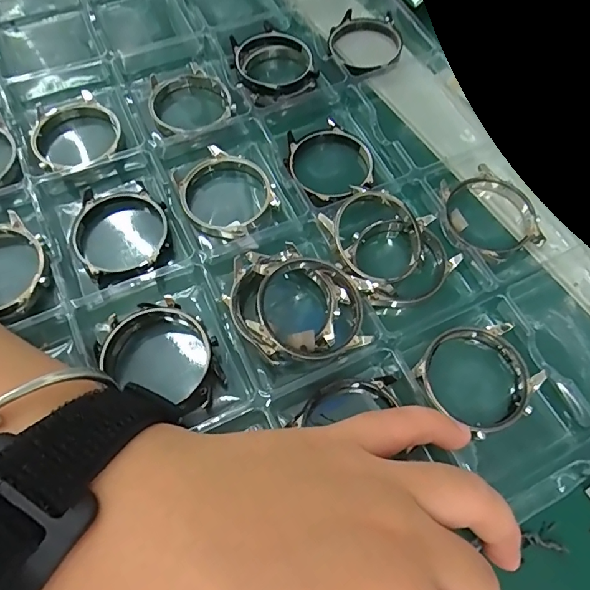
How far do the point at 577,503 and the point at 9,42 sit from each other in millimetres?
401

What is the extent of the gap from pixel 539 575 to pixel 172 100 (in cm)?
30.0

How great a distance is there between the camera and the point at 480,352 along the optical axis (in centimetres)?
20.5

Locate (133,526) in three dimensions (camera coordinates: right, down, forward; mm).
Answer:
(-39, 55, 106)

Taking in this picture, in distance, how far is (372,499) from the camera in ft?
0.407

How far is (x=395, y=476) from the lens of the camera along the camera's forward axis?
13.6cm

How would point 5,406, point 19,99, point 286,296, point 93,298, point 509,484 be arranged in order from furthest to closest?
point 19,99, point 286,296, point 93,298, point 509,484, point 5,406

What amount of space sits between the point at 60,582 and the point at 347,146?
226 mm

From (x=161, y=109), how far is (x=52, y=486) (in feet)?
0.747

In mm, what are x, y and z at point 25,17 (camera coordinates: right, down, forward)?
(-171, -176, 286)

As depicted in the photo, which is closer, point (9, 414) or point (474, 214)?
point (9, 414)

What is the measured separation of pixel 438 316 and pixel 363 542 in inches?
4.99

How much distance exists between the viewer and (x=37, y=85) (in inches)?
9.98

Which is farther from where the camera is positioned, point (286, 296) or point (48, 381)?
point (286, 296)

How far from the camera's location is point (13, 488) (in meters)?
0.102

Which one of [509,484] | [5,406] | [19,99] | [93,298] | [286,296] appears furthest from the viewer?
[19,99]

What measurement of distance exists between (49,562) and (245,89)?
0.234 m

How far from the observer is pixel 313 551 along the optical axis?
10.8 centimetres

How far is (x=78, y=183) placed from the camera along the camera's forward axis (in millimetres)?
236

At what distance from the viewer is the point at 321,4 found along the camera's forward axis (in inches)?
11.36

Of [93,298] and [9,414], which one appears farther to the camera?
[93,298]

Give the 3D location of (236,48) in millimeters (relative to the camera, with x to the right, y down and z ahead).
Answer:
(-35, -147, 266)

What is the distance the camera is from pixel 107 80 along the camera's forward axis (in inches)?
10.58
